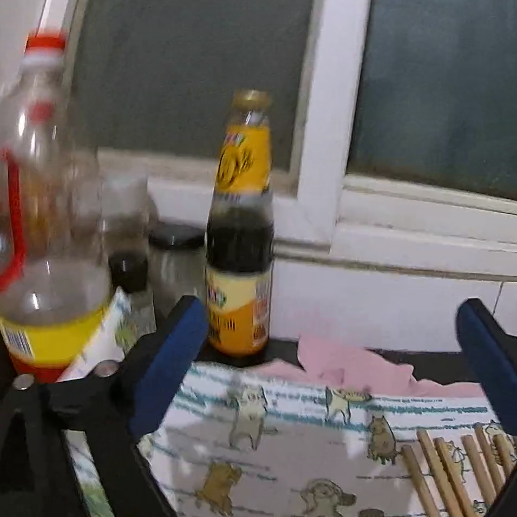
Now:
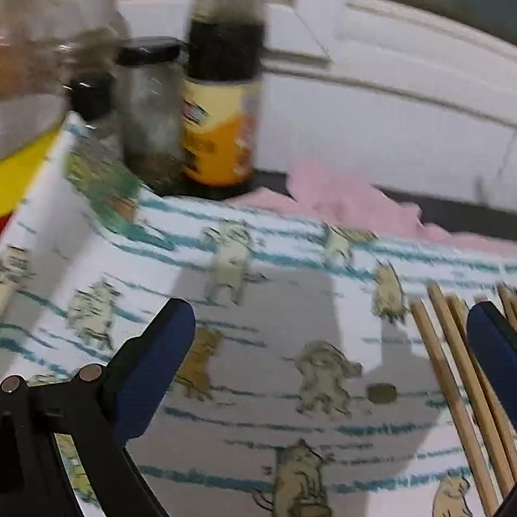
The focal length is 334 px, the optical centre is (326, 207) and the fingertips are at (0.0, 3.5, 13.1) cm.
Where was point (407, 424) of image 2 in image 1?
out of view
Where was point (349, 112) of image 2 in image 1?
[349, 290]
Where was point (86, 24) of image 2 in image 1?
[122, 208]
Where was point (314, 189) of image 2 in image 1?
[320, 360]
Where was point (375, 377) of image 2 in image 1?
[367, 504]
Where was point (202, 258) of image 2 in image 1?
[227, 413]
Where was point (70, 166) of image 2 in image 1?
[119, 335]
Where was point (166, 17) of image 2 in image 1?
[188, 199]
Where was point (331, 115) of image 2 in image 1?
[334, 293]
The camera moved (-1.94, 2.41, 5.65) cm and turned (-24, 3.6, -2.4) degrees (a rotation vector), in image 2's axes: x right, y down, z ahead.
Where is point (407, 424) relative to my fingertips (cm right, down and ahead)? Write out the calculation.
Match in image 1: out of view, so can't triangulate
Depth ≈ 14.4 cm
Right of the camera ≈ 4.2 cm
Down from the camera ≈ 11.4 cm
From the fingertips = (right, down, depth) − fingertips = (4.2, 11.4, 14.4) − (0.0, 3.5, 13.1) = (4.2, 7.9, 1.3) cm
Would closing now pinch that exact spot? no
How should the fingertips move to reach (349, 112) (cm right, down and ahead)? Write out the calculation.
Match in image 1: (349, 290)
Lens distortion: too large to triangulate
Depth ≈ 29.2 cm
Right of the camera ≈ 2.1 cm
Down from the camera ≈ -8.5 cm
From the fingertips = (right, down, depth) − fingertips = (2.1, -8.5, 29.2) − (0.0, 3.5, 13.1) = (2.1, -12.0, 16.1) cm
Would closing now pinch that exact spot? no
